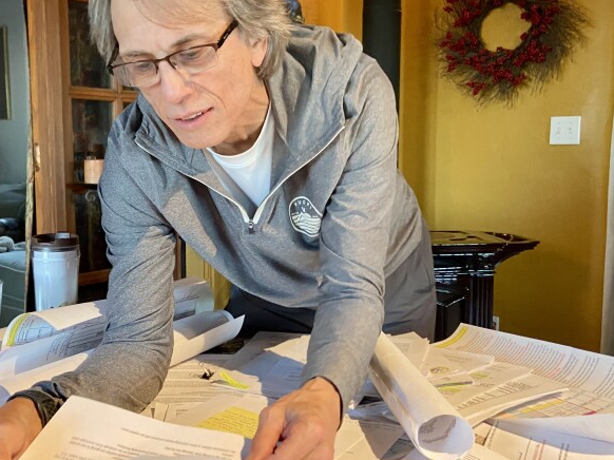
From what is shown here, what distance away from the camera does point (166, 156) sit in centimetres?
92

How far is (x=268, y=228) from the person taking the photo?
0.95 metres

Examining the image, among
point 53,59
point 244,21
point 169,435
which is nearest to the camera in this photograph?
point 169,435

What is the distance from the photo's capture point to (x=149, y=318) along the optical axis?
2.87 ft

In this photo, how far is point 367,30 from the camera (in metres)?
2.81

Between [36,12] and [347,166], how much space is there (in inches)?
72.6

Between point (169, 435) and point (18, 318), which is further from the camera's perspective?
point (18, 318)

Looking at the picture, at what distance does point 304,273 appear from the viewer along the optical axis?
1012mm

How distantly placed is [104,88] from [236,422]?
7.04 feet

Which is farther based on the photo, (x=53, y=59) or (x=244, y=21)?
(x=53, y=59)

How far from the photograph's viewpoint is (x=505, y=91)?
114 inches

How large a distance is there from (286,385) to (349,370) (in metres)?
0.15

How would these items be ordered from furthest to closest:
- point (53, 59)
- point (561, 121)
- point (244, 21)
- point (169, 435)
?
point (561, 121) → point (53, 59) → point (244, 21) → point (169, 435)

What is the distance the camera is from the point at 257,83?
93 centimetres

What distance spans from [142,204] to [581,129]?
2278mm

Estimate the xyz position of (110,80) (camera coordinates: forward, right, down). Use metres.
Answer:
(2.60, -0.79, -0.60)

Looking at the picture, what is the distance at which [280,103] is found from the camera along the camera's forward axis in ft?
3.05

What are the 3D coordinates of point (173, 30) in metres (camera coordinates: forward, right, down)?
(0.79, -0.16, -0.24)

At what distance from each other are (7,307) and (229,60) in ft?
8.64

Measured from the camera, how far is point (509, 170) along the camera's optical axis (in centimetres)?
294

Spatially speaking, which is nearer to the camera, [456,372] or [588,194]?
[456,372]

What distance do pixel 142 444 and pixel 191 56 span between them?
18.1 inches

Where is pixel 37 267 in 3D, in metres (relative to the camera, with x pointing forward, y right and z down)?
(1.63, -0.68, 0.10)
